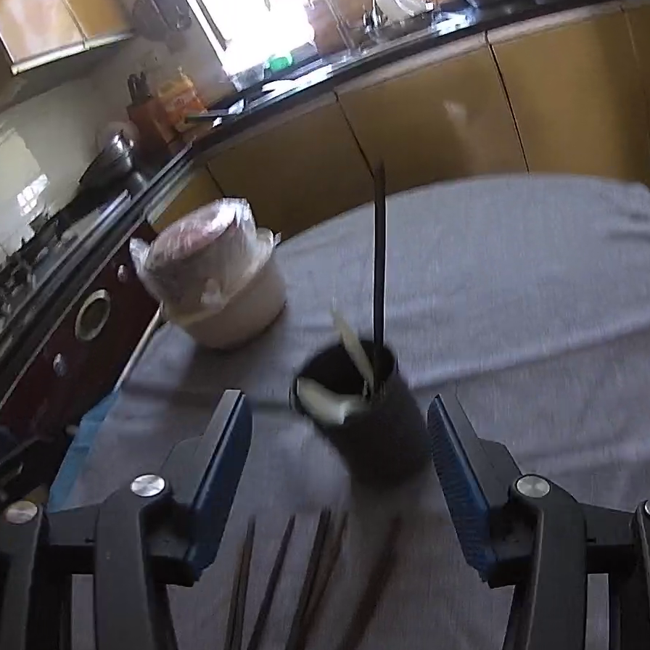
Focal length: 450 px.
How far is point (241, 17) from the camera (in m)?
1.505
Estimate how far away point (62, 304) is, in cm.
64.0
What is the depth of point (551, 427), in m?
0.300
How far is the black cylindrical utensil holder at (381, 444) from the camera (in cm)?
30.5
